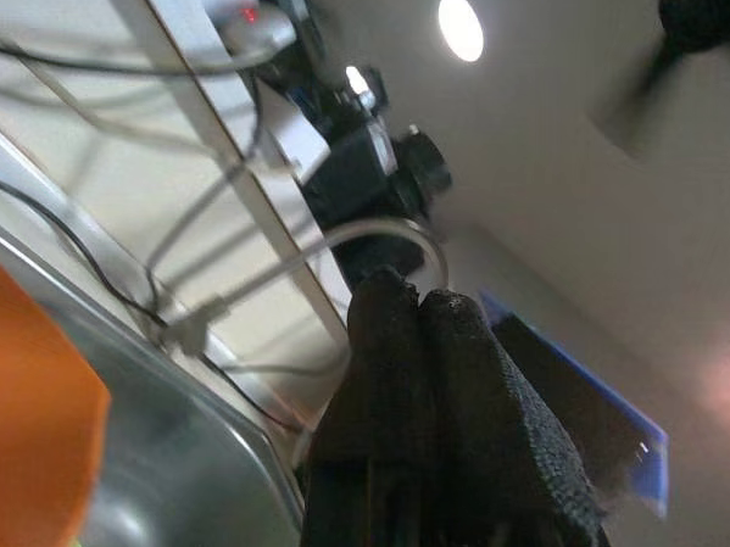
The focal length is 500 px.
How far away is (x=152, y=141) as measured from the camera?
0.479 m

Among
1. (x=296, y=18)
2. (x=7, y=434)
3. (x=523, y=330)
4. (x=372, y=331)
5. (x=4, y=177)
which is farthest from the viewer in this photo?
(x=523, y=330)

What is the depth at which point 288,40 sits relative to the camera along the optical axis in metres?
0.476

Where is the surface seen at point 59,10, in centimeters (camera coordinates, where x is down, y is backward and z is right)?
(-20.2, -37.7, -23.4)

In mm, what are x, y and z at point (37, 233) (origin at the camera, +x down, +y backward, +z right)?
(-36, -443, -296)

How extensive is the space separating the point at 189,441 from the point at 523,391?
626 millimetres

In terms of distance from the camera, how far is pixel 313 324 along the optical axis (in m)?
0.774

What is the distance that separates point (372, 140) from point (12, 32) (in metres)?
0.448

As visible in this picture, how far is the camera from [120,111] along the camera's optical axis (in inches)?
17.47

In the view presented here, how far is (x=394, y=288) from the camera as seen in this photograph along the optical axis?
89mm

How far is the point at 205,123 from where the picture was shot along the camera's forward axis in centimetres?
49.3

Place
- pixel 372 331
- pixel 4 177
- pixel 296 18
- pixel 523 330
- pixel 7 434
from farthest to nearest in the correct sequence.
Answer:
1. pixel 523 330
2. pixel 296 18
3. pixel 4 177
4. pixel 7 434
5. pixel 372 331

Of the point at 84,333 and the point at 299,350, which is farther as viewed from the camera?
the point at 299,350

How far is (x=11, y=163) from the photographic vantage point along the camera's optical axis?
0.424 metres

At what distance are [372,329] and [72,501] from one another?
19.2cm

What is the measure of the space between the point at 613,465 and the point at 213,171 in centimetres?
61.5

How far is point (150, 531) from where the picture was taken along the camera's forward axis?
1.960 ft

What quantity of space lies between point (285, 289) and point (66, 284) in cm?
30.1

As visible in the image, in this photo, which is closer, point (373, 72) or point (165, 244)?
point (165, 244)

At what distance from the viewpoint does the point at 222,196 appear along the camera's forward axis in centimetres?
55.6

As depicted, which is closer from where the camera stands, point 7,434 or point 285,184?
point 7,434

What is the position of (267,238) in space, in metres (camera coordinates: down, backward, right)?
(-0.045, -0.622, -0.124)

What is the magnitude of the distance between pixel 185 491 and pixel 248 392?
18.2 cm
